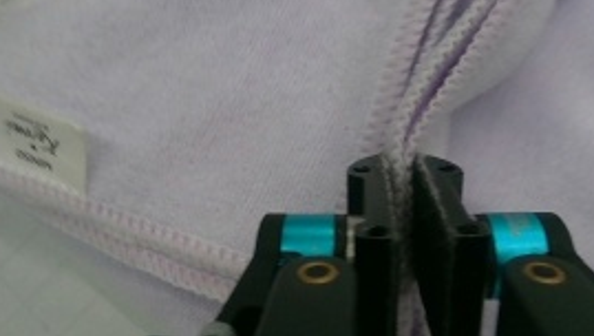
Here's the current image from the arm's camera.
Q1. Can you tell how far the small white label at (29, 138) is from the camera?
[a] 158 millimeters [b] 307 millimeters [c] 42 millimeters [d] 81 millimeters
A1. [a]

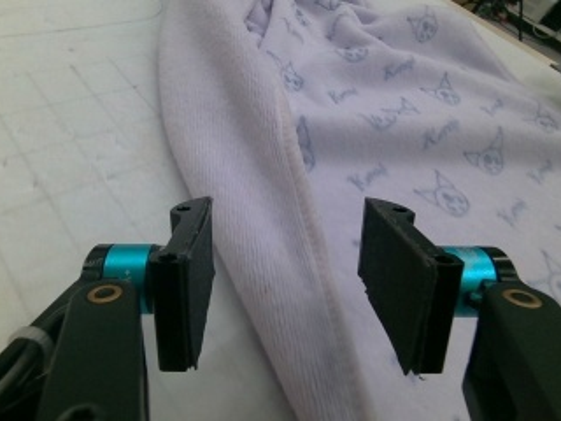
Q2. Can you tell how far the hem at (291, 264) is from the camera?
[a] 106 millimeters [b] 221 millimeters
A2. [a]

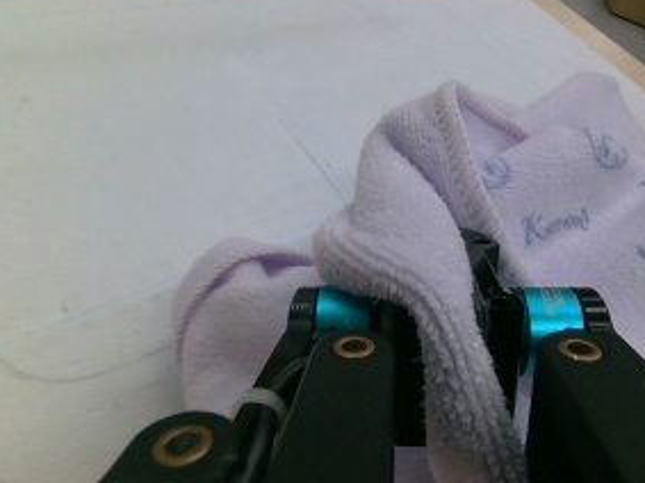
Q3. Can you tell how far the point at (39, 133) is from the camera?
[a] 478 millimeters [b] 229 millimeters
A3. [b]

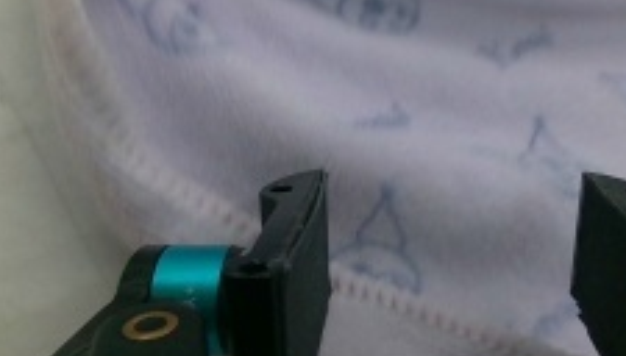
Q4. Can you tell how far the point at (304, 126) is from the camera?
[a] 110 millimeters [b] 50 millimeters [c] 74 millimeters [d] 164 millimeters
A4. [a]

